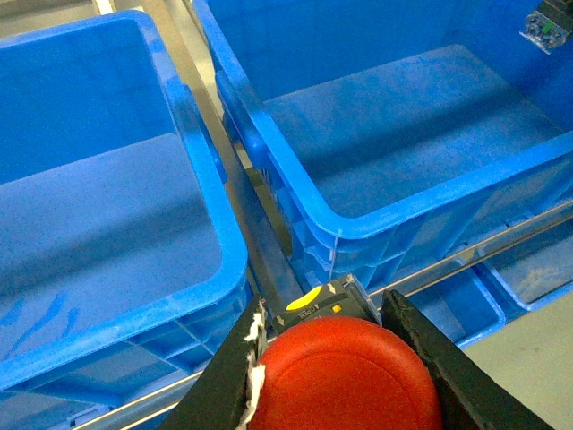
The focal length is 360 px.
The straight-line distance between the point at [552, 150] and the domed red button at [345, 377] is 272 millimeters.
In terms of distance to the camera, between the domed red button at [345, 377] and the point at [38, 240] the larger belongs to the point at [38, 240].
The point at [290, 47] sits 460 millimeters from the camera.
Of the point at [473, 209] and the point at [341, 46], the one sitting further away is the point at [341, 46].
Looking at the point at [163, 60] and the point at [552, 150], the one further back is the point at [163, 60].
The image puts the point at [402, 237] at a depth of 272 millimeters.
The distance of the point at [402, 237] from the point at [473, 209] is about 69 millimeters.
